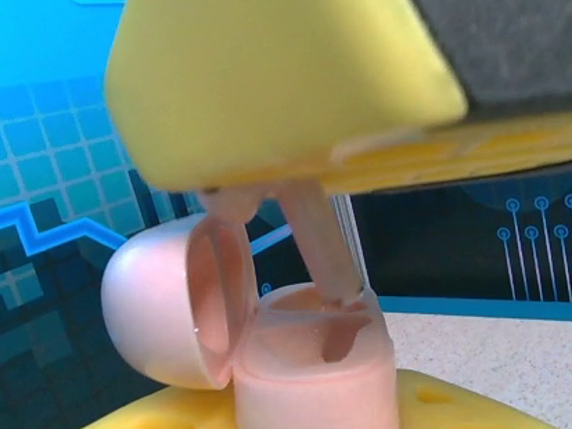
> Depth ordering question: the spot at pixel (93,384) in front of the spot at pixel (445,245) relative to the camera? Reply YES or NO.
YES
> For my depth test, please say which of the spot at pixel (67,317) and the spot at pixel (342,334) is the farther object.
spot at pixel (67,317)
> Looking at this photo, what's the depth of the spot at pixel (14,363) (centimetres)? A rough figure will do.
51
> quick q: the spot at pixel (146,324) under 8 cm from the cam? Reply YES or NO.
YES
